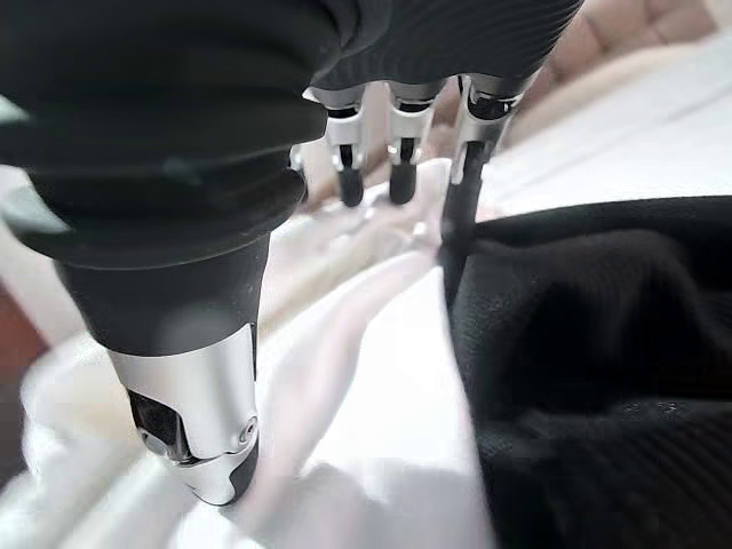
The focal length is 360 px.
Query: At what distance from the camera does pixel (192,483) appear in millimeters?
Result: approx. 85 mm
Query: Quick sanity check: pixel (429,38) more than 200 mm out from the camera? Answer yes or no.
Result: no
Query: Give me the depth of pixel (231,281). Give it in millimeters.
Result: approx. 64 mm
Query: is pixel (717,434) nearer to camera compared to pixel (102,241)
Answer yes or no.
Result: no
Query: Report the depth value at pixel (253,432). Give it in millimeters.
Result: approx. 89 mm
Query: Distance of pixel (508,90) from the lens in millimeters?
Result: approx. 113 mm
Query: How far does pixel (192,483) sit from pixel (102,241) in millimeters?
Result: approx. 63 mm
Query: Can you estimate how far pixel (429,38) is from pixel (231,281) in millimeters?
Result: approx. 71 mm
